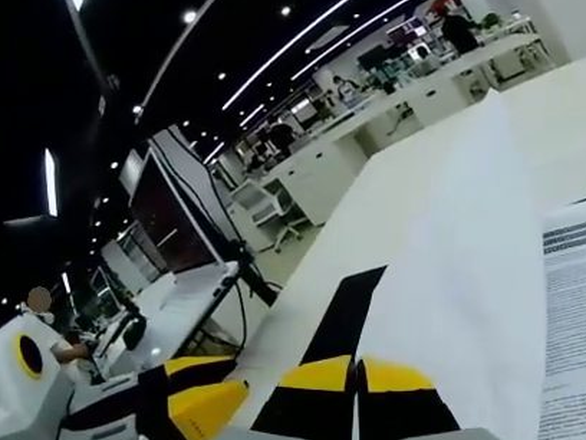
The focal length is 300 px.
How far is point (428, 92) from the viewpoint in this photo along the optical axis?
6.457 feet

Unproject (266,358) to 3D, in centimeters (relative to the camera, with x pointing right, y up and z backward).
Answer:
(-5.0, -22.3, -45.8)

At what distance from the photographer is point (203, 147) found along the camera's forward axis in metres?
5.51

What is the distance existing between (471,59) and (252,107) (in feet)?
15.07

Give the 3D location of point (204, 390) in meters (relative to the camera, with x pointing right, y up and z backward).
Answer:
(-0.052, -0.090, -0.142)

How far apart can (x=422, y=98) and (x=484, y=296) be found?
2.17 metres

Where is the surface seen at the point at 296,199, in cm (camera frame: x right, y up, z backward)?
(3.4, 20.5, -300.1)

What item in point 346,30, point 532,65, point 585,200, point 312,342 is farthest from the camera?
point 346,30

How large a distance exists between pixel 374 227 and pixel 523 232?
1.081 feet

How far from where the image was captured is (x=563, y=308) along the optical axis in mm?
168

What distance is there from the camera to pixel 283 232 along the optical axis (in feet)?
11.05

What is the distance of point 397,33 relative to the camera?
402.9 cm

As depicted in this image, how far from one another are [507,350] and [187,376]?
24.3 centimetres

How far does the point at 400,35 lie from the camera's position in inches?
158.43

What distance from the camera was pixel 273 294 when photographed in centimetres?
71.4

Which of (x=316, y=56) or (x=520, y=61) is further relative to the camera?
(x=316, y=56)

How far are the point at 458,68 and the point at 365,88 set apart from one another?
3.58 metres

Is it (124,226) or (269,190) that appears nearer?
(269,190)

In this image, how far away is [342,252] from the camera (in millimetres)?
598

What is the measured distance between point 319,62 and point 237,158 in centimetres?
254.2

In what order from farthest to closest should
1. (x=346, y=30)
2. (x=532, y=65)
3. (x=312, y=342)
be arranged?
(x=346, y=30) → (x=532, y=65) → (x=312, y=342)

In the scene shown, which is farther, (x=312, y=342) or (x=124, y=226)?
(x=124, y=226)

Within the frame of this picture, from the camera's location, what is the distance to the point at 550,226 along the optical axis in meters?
0.24
